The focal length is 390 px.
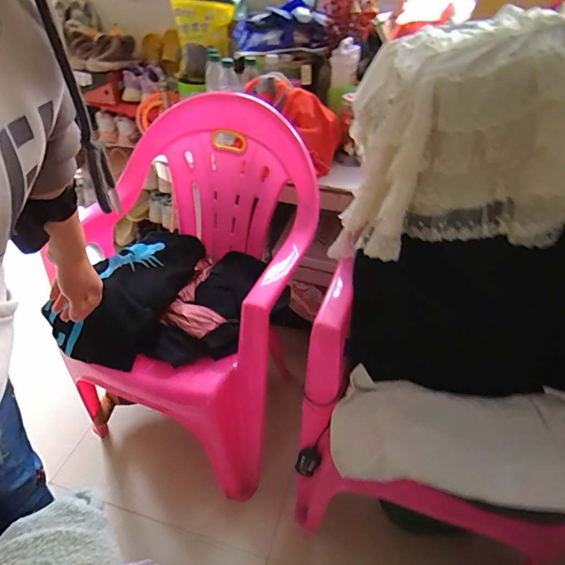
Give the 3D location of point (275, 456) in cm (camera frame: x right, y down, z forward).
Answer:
(-1.6, 44.8, 101.4)

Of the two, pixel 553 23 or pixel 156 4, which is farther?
pixel 156 4

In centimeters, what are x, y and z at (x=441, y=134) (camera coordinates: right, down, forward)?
(25.4, -23.7, 61.3)

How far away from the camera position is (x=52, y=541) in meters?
0.273

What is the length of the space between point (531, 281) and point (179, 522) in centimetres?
93.5

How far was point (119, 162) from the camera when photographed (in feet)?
4.971

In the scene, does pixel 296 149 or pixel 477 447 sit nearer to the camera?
pixel 477 447

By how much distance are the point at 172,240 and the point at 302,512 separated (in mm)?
759

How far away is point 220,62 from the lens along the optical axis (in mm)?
1050

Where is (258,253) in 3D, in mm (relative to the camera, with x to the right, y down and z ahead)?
(-61, -75, 999)

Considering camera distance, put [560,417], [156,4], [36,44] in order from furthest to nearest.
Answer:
[156,4] > [560,417] > [36,44]

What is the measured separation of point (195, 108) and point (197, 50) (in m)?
0.327

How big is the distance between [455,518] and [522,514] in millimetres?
99

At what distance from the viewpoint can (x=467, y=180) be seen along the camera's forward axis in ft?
2.113

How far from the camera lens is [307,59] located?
3.571 ft

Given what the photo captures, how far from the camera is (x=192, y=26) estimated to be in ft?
3.727

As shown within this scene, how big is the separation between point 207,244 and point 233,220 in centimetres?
10.3

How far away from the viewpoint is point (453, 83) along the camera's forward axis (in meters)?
0.556

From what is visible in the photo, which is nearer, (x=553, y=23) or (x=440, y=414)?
(x=553, y=23)

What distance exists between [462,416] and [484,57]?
60.2 centimetres

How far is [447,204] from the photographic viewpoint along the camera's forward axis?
0.678m

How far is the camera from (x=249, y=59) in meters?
1.055

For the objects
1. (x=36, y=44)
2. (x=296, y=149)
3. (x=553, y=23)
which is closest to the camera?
(x=36, y=44)
